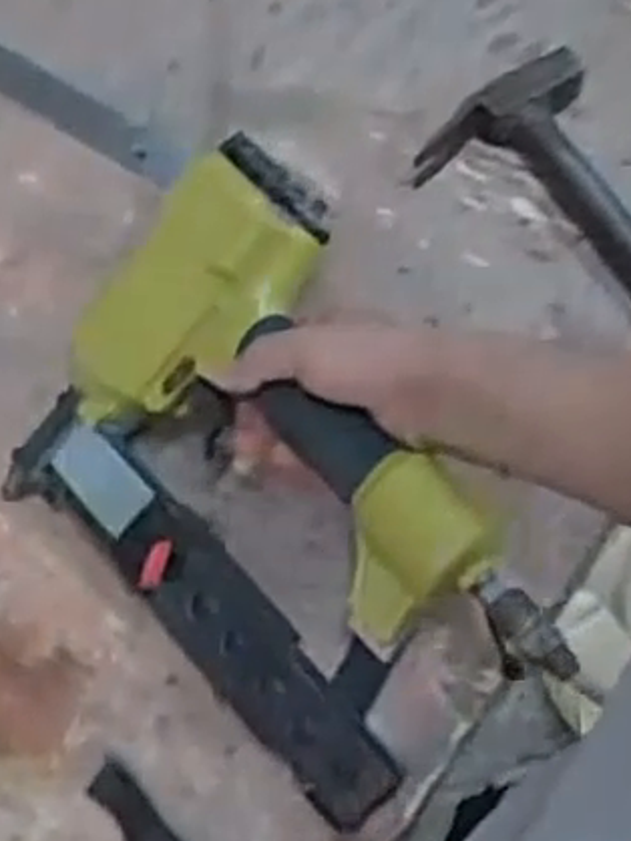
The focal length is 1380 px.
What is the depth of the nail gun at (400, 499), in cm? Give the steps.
Edge pixels: (119, 267), (401, 780)
Actual span: about 30.5 cm
Span in pixels = sqrt((401 - 119)^2 + (780 - 267)^2) = 585 px
Depth = focal length * actual span / span in pixels = 1380 * 30.5 / 585 = 71.9 cm
